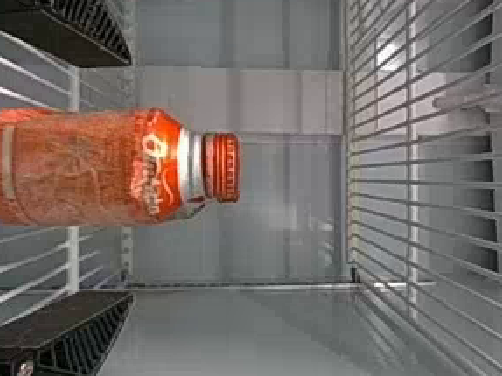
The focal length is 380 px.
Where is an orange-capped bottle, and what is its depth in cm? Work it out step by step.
Location: (95, 168)
Opposite edges: (106, 112), (106, 224)
Apparent size = 224 - 112 = 112 px
Physical size ≈ 5.8 cm
Distance from the camera = focal length × physical size / apparent size = 380 × 5.8 / 112 = 19.7 cm
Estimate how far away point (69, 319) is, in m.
0.138
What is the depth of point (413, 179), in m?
0.321
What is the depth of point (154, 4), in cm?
48.7
